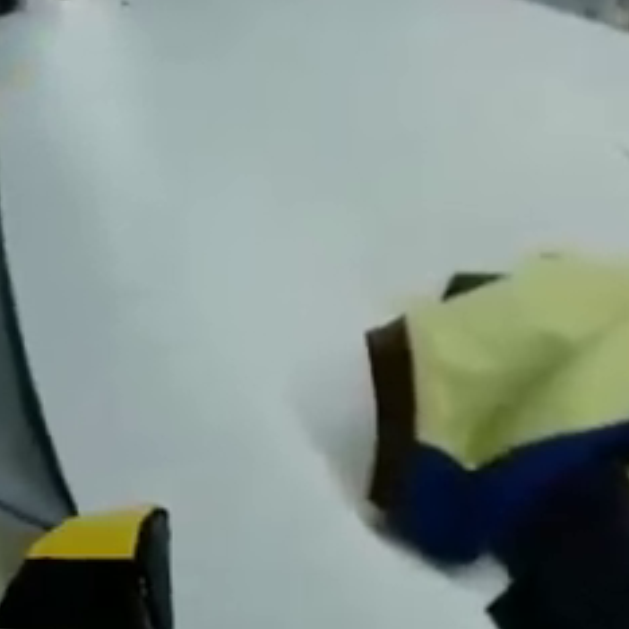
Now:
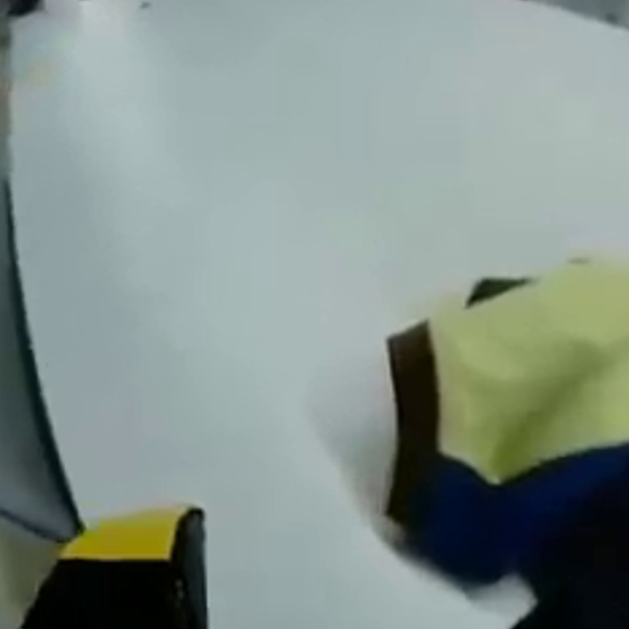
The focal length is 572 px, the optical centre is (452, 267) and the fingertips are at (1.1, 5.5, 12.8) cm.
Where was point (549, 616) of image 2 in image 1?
[522, 597]
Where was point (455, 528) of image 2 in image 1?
[433, 511]
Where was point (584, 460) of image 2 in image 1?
[552, 447]
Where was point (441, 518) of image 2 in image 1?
[420, 502]
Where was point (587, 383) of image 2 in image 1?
[556, 374]
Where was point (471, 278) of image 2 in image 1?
[446, 272]
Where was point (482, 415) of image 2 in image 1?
[457, 405]
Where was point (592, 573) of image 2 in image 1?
[560, 557]
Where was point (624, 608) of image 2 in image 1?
[593, 587]
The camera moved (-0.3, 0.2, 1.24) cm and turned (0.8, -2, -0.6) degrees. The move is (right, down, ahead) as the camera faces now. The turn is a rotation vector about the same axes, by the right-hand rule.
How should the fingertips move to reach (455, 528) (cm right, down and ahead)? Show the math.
Match in image 1: (433, 511)
Lens distortion: too large to triangulate
Estimated depth ~ 21.0 cm
Right of the camera ~ 0.1 cm
Down from the camera ~ 10.4 cm
Offset = (right, down, depth) - fingertips = (0.1, 10.4, 21.0) - (1.1, 5.5, 12.8) = (-1.0, 4.9, 8.2) cm
Between the fingers? no
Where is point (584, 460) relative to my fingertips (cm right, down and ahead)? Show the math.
Match in image 1: (552, 447)
Lens distortion: too large to triangulate
Estimated depth ~ 21.5 cm
Right of the camera ~ 5.3 cm
Down from the camera ~ 7.8 cm
Offset = (right, down, depth) - fingertips = (5.3, 7.8, 21.5) - (1.1, 5.5, 12.8) = (4.2, 2.3, 8.7) cm
Between the fingers? no
